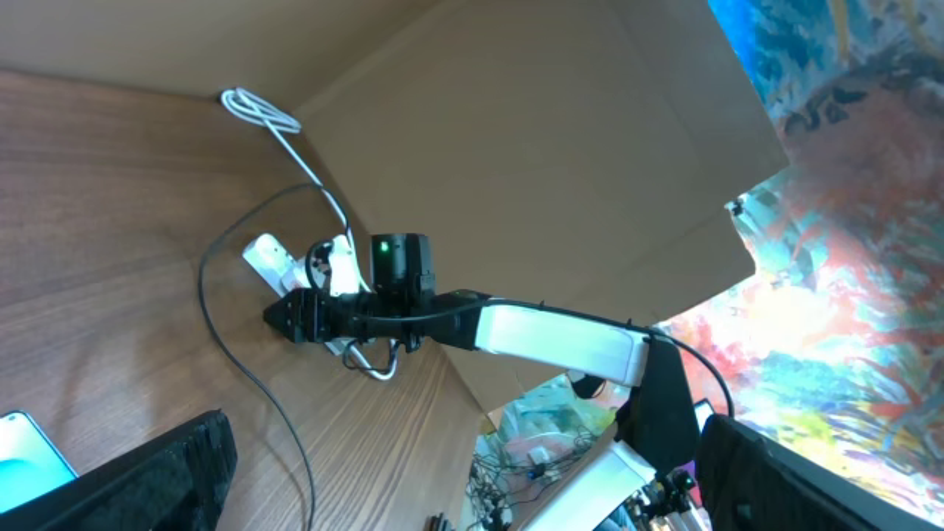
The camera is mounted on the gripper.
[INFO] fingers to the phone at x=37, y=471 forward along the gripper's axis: 16.1 cm
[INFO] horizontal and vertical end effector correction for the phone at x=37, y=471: left: 30.2 cm, down: 20.0 cm
